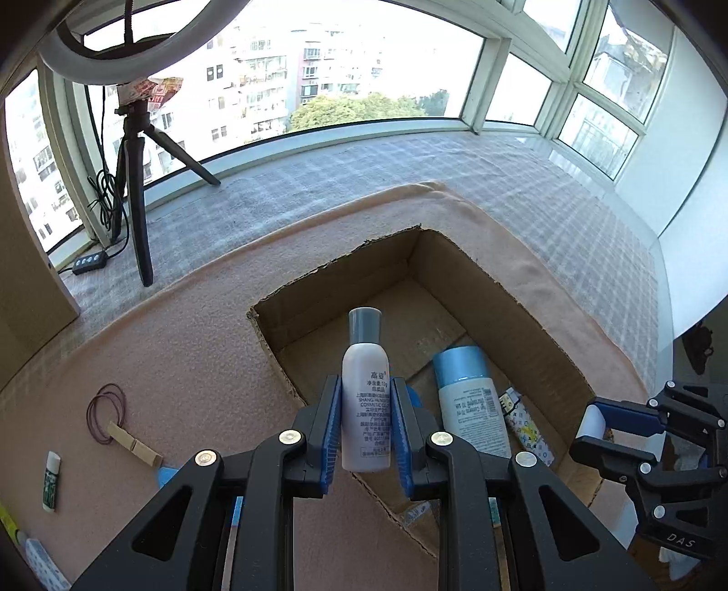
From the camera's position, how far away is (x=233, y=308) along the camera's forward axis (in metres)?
0.234

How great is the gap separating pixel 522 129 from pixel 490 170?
692 mm

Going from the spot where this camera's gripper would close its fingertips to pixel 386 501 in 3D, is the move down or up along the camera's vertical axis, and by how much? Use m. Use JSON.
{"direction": "down", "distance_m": 0.099}

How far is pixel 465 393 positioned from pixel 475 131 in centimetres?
78.5

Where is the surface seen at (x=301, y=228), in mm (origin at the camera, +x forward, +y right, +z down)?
(301, -72, -92)

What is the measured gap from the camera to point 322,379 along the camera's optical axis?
20.6 centimetres

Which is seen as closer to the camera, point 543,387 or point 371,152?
point 543,387

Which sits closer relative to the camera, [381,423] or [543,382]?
[381,423]

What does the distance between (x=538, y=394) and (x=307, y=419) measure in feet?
0.694

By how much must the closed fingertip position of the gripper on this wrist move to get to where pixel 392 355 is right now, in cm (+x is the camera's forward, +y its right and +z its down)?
(9.4, 2.3, 0.3)

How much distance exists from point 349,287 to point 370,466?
149 mm

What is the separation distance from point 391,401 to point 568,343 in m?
0.276

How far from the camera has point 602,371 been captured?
0.821 feet

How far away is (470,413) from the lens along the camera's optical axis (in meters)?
0.175

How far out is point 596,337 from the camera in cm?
27.9

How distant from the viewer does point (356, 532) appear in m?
0.149

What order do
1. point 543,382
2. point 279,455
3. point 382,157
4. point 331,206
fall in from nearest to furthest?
point 279,455 → point 543,382 → point 331,206 → point 382,157

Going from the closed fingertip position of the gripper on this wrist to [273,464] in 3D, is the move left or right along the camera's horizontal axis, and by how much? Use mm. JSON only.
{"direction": "left", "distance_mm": 25}

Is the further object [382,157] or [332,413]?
[382,157]

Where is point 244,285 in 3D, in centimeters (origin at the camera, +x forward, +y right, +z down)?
(24.9, -11.5, -2.3)

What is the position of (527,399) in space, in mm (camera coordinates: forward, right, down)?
(213, 146, 81)

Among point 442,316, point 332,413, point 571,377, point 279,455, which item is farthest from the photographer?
point 442,316

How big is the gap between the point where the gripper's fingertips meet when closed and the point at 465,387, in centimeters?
9.4

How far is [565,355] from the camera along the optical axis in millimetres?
177

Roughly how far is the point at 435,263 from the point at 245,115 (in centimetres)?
38.1

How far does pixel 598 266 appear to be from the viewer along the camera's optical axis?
0.381 m

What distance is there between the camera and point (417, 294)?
10.35 inches
